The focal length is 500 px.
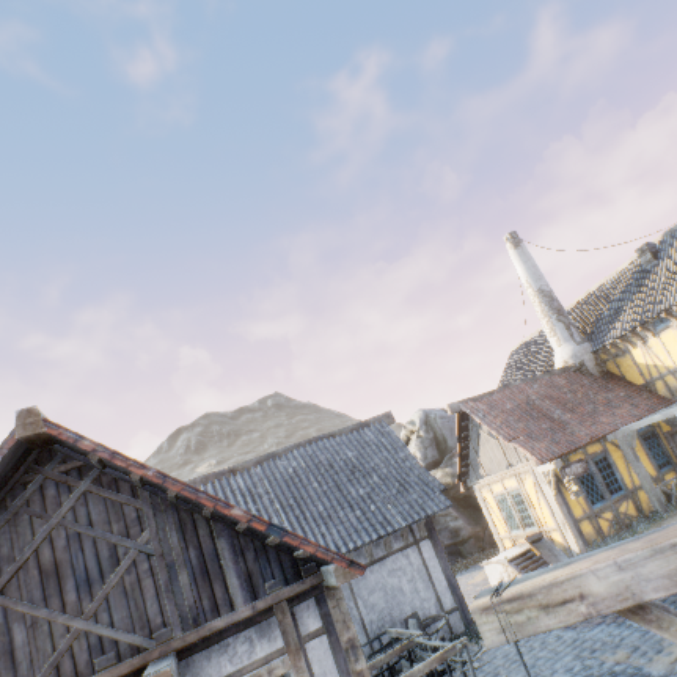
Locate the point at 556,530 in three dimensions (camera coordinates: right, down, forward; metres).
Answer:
(6.68, 5.86, 14.56)

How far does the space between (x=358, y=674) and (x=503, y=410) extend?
11.9m

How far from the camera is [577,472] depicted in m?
14.4

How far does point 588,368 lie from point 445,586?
35.9 ft

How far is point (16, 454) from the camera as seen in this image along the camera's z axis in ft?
20.0

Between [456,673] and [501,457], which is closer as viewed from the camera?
[456,673]

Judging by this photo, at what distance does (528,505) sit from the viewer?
1550 cm

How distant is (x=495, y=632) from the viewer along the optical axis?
2.21 m

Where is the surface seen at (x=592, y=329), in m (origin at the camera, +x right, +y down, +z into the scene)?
(10.70, -0.35, 20.02)

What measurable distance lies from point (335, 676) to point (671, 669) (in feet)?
15.6

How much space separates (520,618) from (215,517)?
5152mm

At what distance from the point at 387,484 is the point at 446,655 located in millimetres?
5263

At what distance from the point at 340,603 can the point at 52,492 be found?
3875mm

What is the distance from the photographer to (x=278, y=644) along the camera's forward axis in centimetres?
643

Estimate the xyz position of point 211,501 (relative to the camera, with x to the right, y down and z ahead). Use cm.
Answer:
(-146, 195, 610)

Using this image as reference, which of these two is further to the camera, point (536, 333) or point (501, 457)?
point (536, 333)

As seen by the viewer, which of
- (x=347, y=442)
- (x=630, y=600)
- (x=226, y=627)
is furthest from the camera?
(x=347, y=442)

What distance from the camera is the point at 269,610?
6.53 m

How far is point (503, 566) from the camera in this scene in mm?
14759

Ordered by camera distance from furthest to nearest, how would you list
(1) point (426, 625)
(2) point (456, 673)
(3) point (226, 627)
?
(1) point (426, 625), (2) point (456, 673), (3) point (226, 627)

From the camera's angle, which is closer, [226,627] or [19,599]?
[19,599]

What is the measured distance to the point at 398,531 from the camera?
12.7m

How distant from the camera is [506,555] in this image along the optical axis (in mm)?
15357
